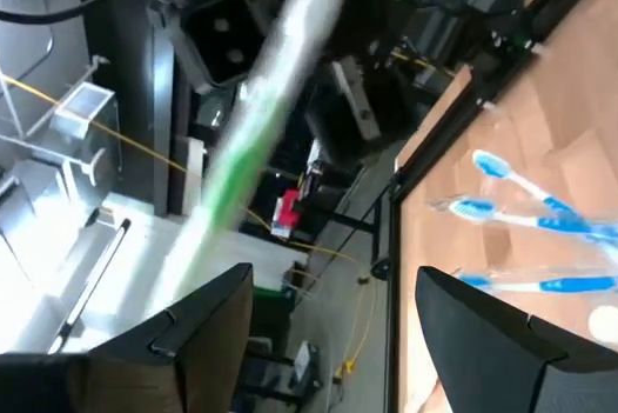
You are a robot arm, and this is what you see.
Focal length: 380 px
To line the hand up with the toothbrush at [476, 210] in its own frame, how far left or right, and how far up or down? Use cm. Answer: Go 12.5 cm right and 4.0 cm down.
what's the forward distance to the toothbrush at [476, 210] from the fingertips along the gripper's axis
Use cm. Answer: Estimated 17.8 cm.
